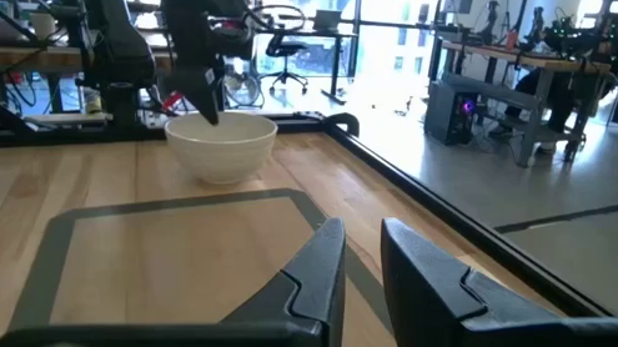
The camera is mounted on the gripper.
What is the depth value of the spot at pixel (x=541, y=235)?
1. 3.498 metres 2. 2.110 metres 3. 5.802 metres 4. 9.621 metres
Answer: 2
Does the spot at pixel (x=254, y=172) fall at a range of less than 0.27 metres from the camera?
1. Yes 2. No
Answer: 2
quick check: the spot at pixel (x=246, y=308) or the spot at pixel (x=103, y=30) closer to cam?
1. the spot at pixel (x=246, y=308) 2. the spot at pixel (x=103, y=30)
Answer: 1
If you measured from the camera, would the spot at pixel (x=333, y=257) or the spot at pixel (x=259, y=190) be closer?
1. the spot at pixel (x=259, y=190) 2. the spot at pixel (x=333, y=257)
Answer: 2
